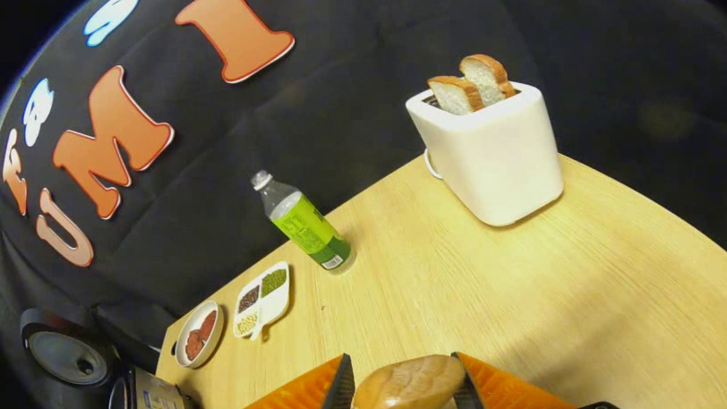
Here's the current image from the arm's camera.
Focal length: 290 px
So how far away from us is the toaster at [489, 148] in this picture? A rough figure will do. 25cm
Verify: the bottle at [302, 224] has smaller depth from the camera than the point at [598, 271]. Return a boolean. False
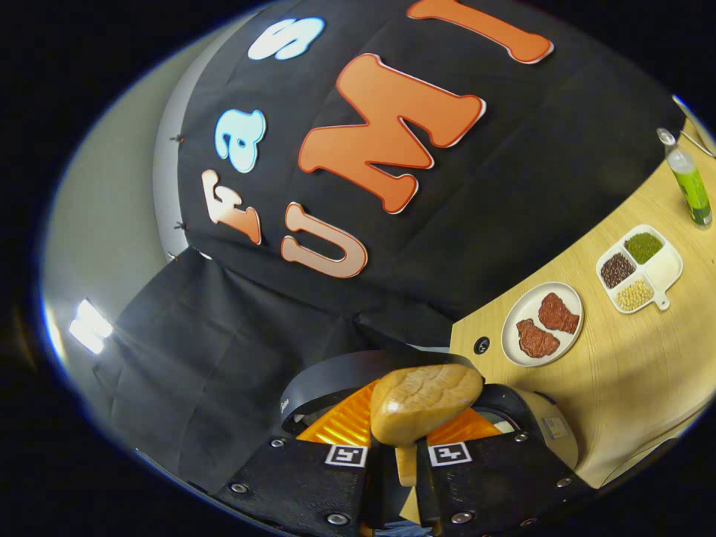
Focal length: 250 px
So how far away from us is the wooden spoon at [424, 401] in this picture? A rough figure will do. 7cm
Verify: the point at [350, 203] has smaller depth from the camera than the point at [470, 118]. Return a boolean. False
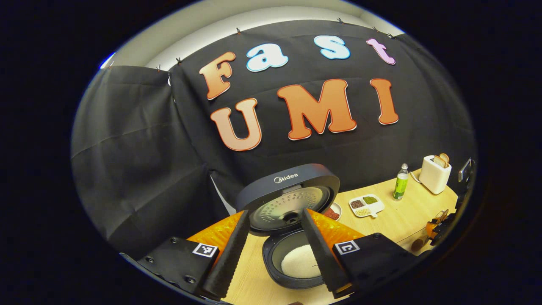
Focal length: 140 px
So how far away from us is the point at [157, 126] in this picture? A rough figure will do. 63cm
Verify: the rice cooker at [292, 237] has smaller depth from the camera than the point at [297, 97]. Return a boolean. True
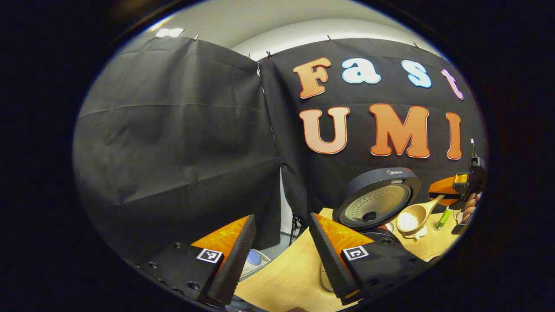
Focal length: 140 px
So how far away from us is the rice cooker at [376, 200] in this picture? A rough figure will do. 27cm
Verify: the point at [222, 101] has smaller depth from the camera than the point at [267, 218]. Return a boolean. True
